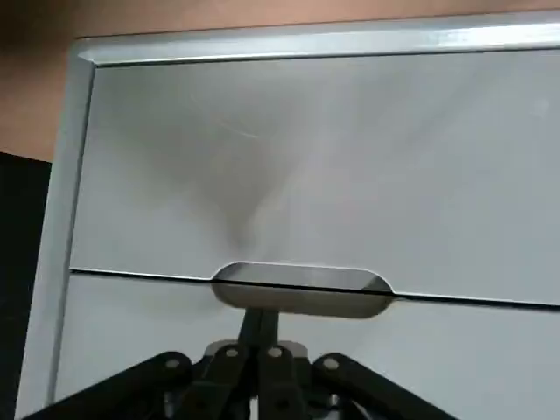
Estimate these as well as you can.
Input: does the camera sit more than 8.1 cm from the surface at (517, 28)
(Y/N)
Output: Y
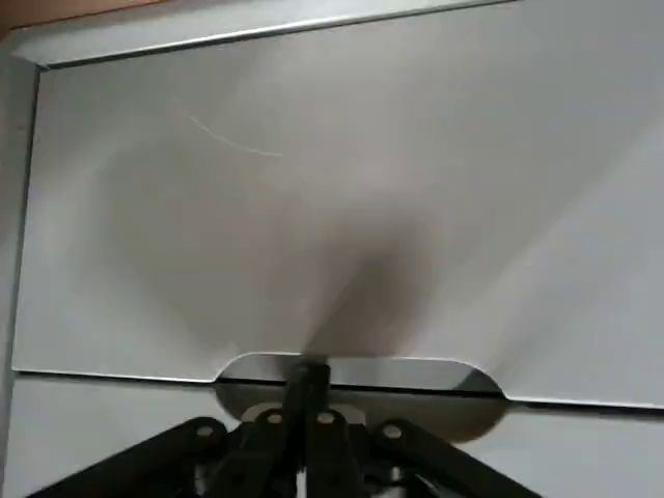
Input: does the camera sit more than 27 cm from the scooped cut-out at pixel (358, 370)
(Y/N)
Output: N
